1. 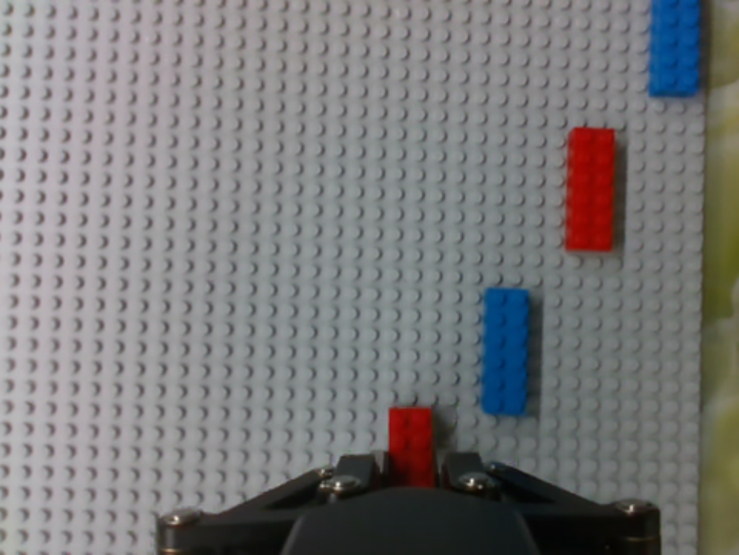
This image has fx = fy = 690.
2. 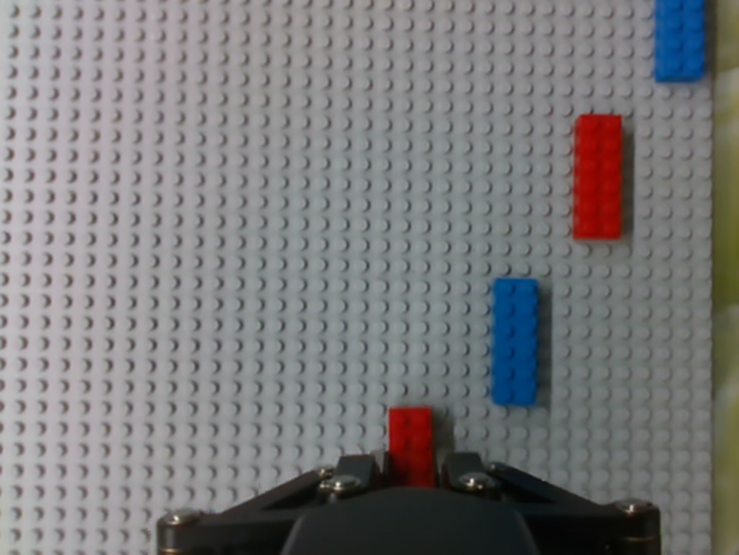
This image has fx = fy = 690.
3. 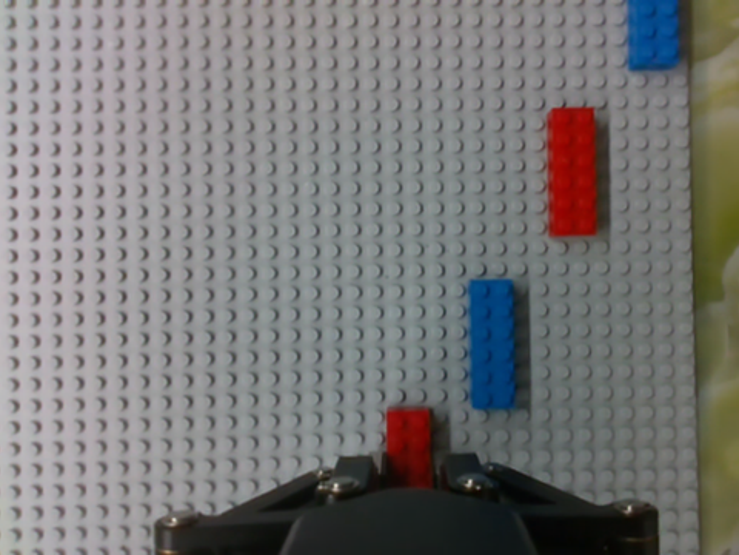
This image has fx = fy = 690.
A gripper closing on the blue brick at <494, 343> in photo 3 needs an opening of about 0.6 in.
